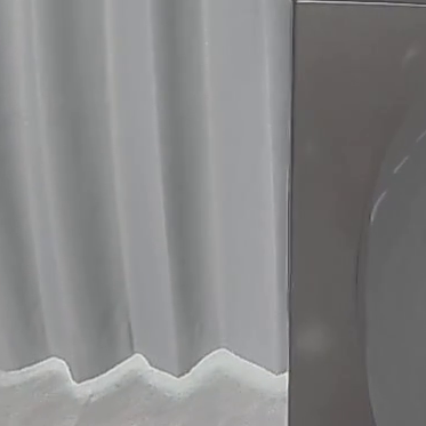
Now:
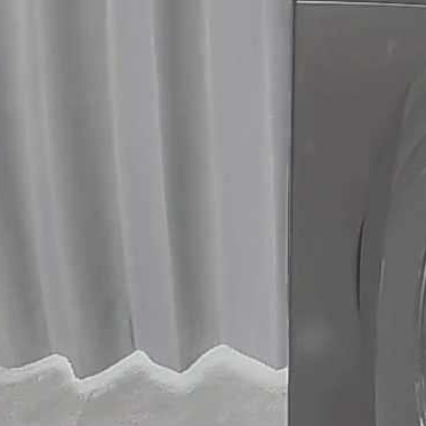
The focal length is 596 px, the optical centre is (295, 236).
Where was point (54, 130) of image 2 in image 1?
[51, 132]
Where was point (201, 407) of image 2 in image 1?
[200, 411]
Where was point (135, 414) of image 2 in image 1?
[133, 418]
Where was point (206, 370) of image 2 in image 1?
[204, 374]
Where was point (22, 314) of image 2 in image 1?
[20, 317]
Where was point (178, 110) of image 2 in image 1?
[177, 111]
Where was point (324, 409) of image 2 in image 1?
[325, 416]
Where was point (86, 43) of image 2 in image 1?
[84, 44]
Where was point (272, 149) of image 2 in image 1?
[272, 150]
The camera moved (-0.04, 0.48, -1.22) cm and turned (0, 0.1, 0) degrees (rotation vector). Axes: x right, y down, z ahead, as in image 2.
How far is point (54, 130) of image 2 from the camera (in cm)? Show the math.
Match in image 1: (51, 132)
Lens distortion: too large to triangulate
Estimated depth ≈ 103.1 cm
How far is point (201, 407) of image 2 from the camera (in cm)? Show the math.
Match in image 1: (200, 411)
Lens distortion: too large to triangulate
Estimated depth ≈ 112.3 cm
